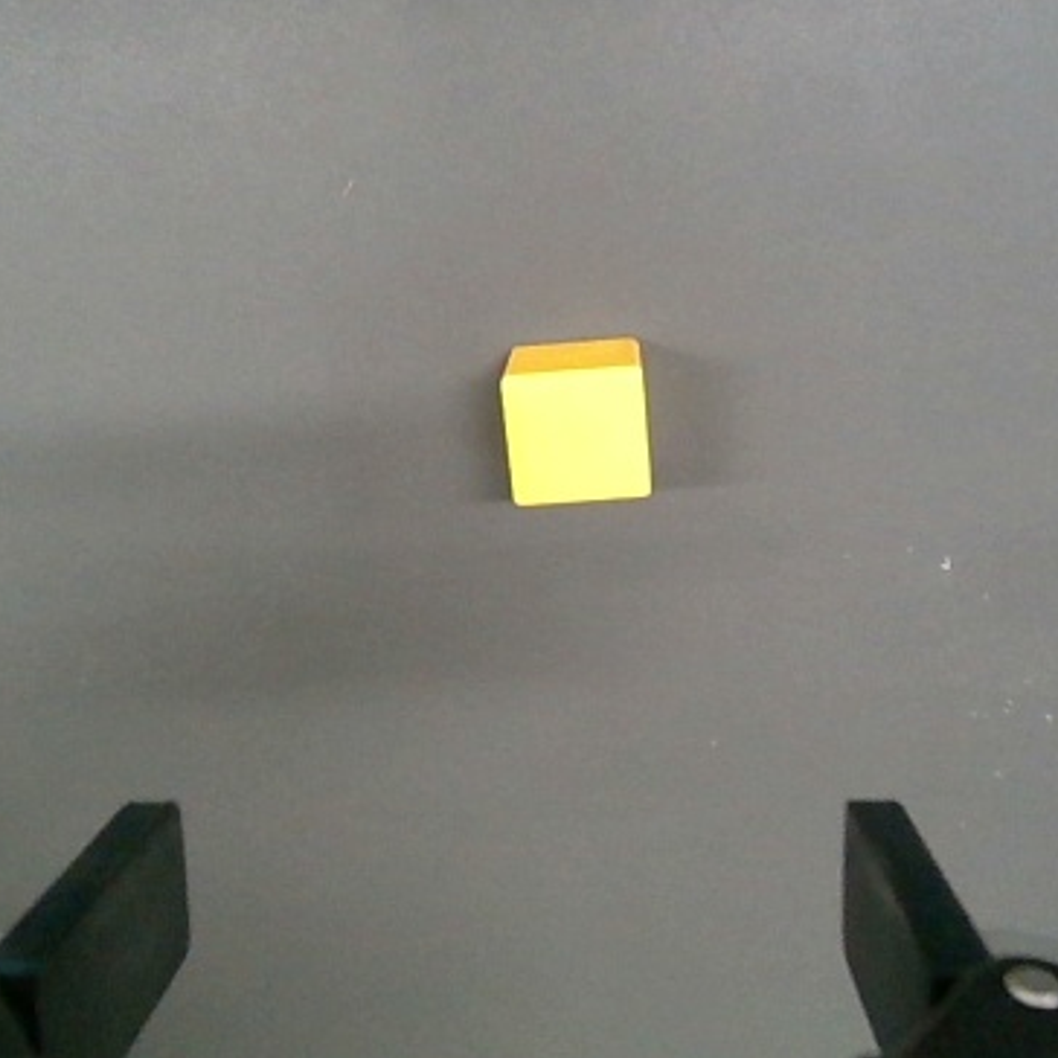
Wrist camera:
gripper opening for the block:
49 mm
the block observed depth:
398 mm
